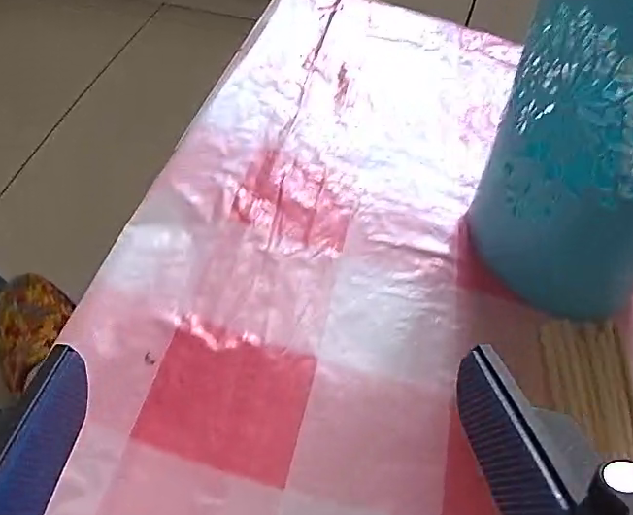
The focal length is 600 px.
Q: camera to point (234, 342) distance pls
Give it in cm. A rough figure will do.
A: 23
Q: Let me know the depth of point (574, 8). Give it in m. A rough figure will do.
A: 0.19
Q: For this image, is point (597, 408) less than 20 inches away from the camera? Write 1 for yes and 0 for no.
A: 1
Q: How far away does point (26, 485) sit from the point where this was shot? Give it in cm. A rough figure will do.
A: 8
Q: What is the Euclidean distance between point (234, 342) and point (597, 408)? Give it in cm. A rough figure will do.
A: 16
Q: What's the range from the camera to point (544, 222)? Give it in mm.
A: 246
